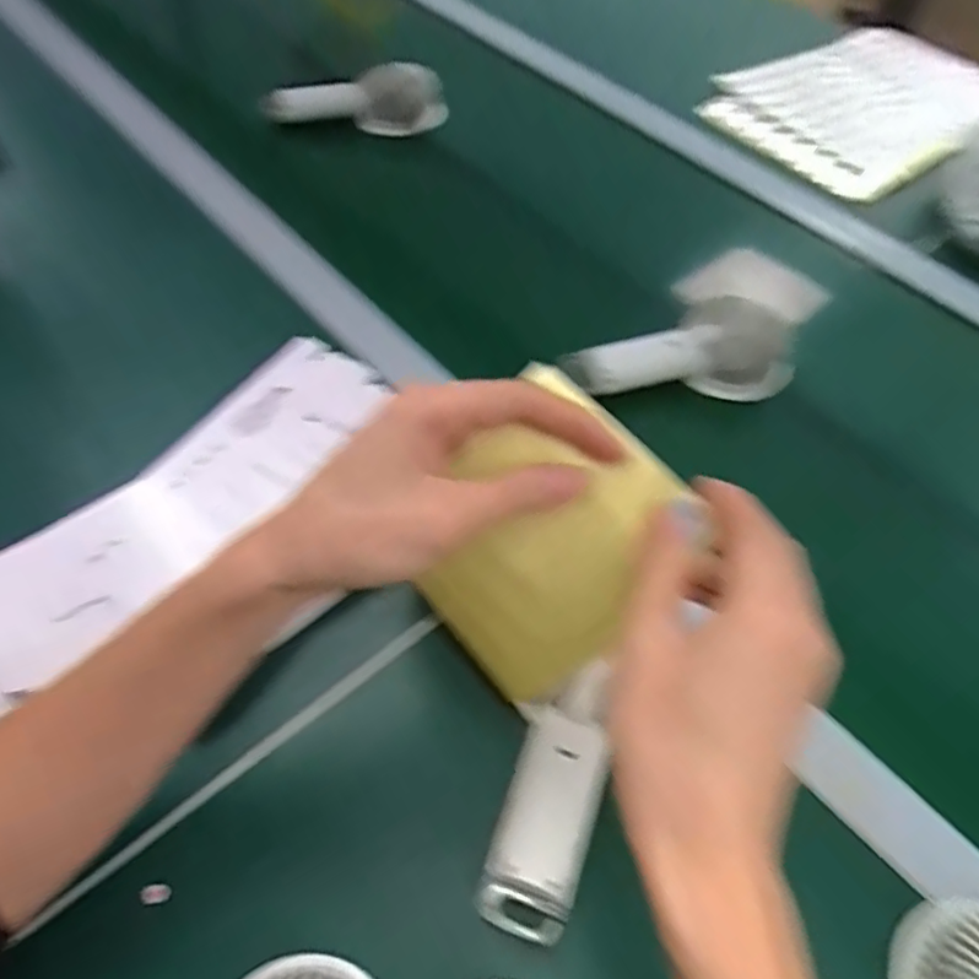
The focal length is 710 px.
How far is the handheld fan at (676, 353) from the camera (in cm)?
57.3
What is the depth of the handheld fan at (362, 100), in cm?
79.4
